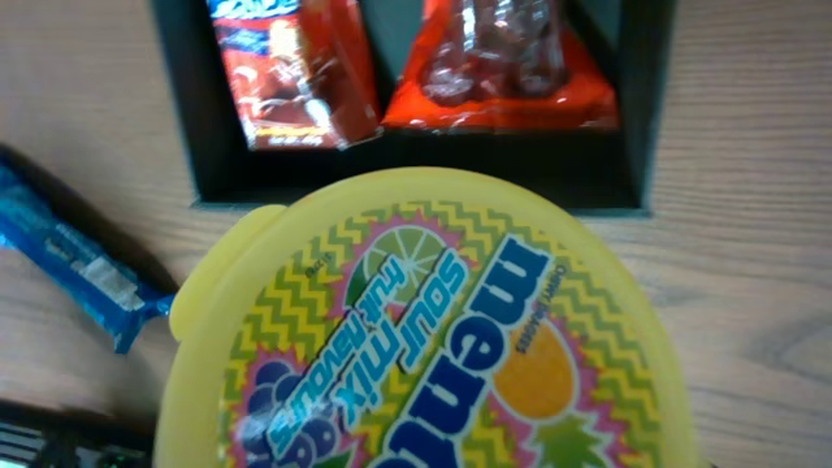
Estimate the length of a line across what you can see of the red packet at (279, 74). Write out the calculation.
Real size ≈ 7.0 cm
Endpoints: (228, 74), (372, 74)
Apparent size = 372 - 228 = 144 px
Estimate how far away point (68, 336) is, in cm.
37.9
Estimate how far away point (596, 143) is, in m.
0.202
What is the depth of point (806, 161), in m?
0.201
